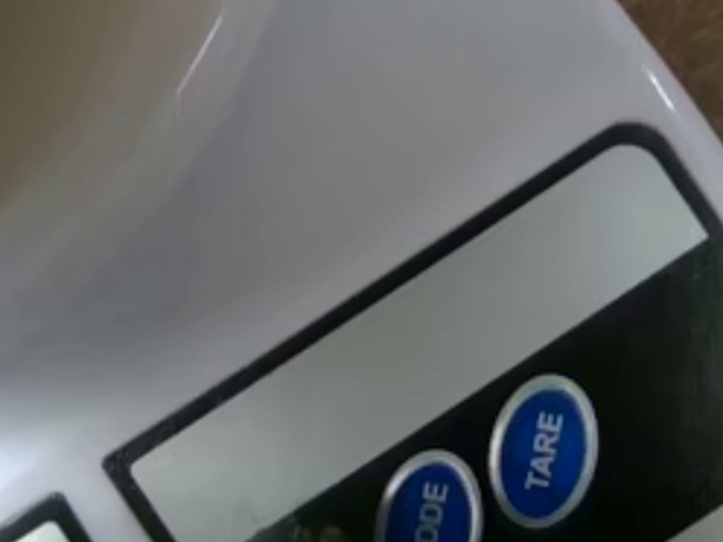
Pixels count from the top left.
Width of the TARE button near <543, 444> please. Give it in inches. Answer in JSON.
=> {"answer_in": 0.4}
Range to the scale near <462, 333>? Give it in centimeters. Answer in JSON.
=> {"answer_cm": 9.9}
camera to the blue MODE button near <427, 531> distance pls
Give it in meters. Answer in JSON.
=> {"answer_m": 0.098}
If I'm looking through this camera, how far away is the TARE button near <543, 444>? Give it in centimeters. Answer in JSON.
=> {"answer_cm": 9.8}
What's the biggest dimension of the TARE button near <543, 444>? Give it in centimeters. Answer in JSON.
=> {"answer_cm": 1.5}
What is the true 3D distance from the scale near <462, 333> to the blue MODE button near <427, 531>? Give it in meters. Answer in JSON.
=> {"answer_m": 0.021}
